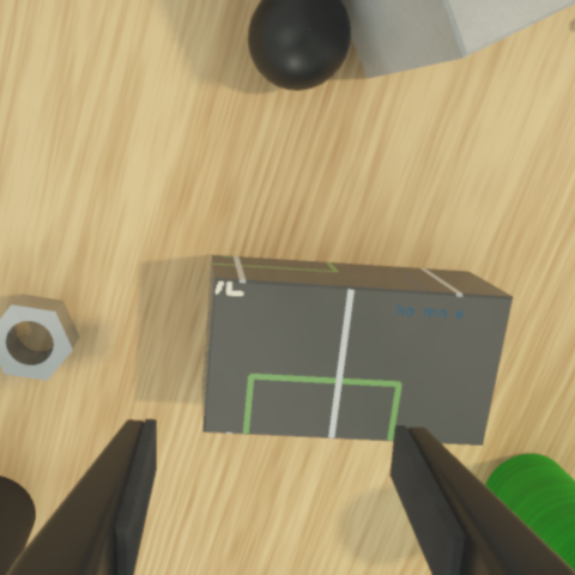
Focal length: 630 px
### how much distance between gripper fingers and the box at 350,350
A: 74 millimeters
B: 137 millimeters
A

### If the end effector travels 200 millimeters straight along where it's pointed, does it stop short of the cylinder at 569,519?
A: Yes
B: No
B

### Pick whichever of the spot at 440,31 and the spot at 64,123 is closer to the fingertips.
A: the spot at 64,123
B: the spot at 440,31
B

